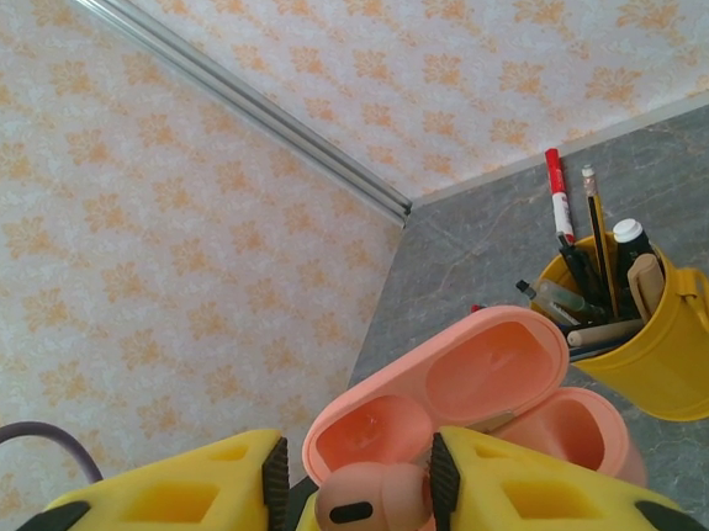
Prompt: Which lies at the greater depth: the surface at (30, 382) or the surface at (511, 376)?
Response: surface at (30, 382)

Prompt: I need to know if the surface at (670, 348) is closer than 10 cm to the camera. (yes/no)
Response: No

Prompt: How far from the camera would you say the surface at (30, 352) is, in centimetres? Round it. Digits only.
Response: 59

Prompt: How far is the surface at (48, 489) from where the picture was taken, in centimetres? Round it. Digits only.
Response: 58

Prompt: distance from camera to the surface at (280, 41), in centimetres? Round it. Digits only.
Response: 64

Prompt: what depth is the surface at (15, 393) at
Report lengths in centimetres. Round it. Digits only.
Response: 57

